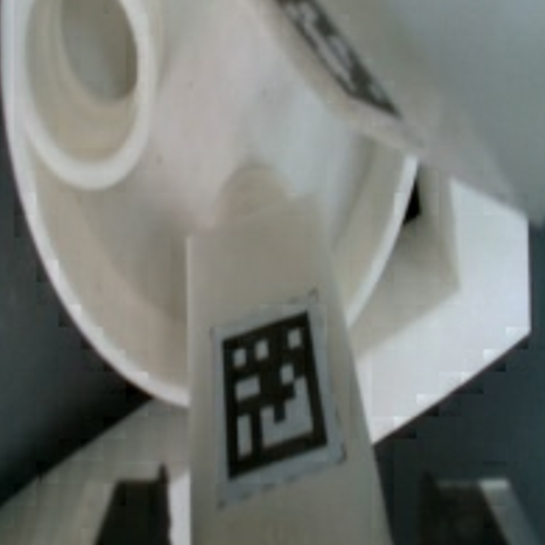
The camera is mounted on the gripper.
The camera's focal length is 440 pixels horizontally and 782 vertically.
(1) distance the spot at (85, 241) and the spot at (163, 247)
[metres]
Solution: Estimated: 0.023 m.
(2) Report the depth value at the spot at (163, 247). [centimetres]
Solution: About 13.8 cm from the camera.
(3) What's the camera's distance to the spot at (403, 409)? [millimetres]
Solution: It's roughly 139 mm from the lens.
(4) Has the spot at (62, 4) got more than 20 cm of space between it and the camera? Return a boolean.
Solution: False
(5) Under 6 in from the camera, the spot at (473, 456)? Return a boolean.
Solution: False
